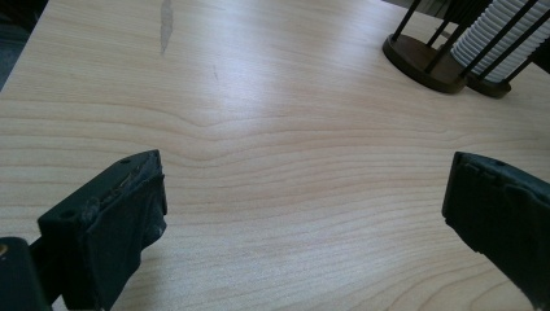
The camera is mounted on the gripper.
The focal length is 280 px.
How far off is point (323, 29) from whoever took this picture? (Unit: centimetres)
31.9 cm
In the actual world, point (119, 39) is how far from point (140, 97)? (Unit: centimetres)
5.9 cm
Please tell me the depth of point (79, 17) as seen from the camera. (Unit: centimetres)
18.6 cm
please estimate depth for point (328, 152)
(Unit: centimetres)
18.0 cm
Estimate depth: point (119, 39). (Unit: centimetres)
18.5 cm
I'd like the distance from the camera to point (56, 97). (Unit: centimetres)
13.9 cm
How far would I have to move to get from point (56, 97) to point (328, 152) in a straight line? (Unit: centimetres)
15.2 cm
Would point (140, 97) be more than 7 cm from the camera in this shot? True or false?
True
